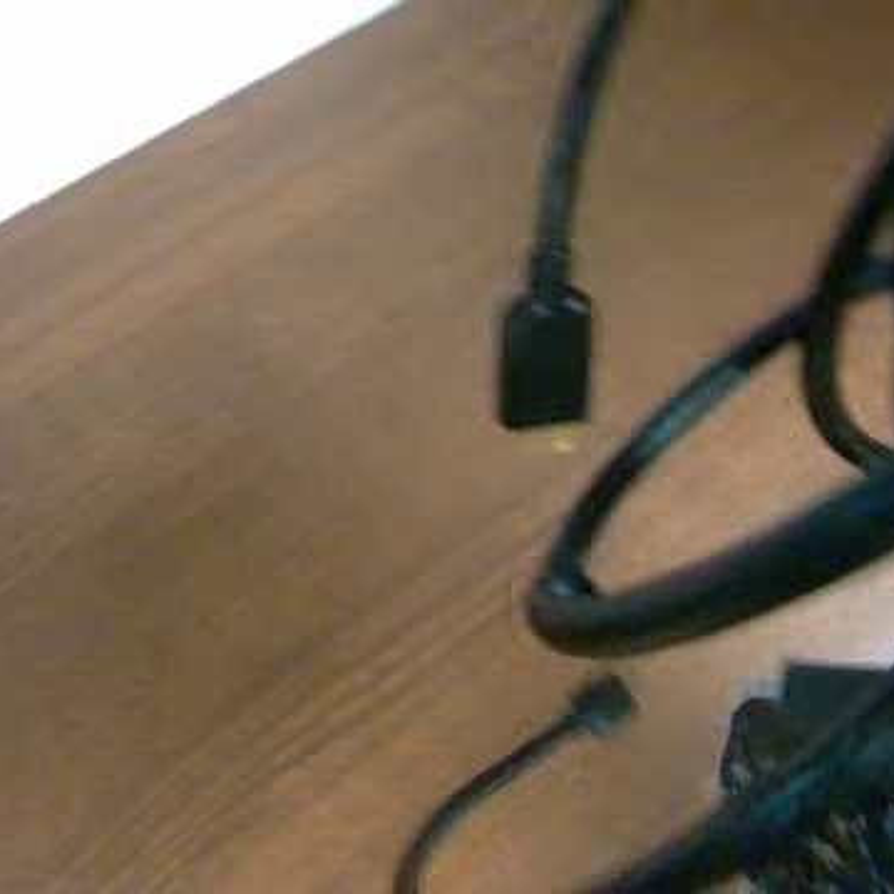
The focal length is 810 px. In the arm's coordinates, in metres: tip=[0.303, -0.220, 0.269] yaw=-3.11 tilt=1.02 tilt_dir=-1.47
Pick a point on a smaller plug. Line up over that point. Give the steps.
Smaller plug: pixel (604, 706)
Spot straight below the gripper: (423, 890)
Error right in the image ≈ 0.083 m
Error up in the image ≈ 0.072 m
Image right, in the arm's axes = (cos(yaw), sin(yaw)) = (cos(-3.11), sin(-3.11)) = (-1.000, -0.032)
Image up, in the arm's axes = (-sin(yaw), cos(yaw)) = (0.032, -1.000)
Move = error right × image right + error up × image up = 0.083 × (-1.000, -0.032) + 0.072 × (0.032, -1.000) = (-0.081, -0.075) m
Target = tip + move = (0.303, -0.220) + (-0.081, -0.075) = (0.222, -0.295) m
Distance to move = √((-0.081)² + (-0.075)²) = 0.110 m
Lined up to begin with (within 0.02 m)? 0.110 ≥ 0.02, so no
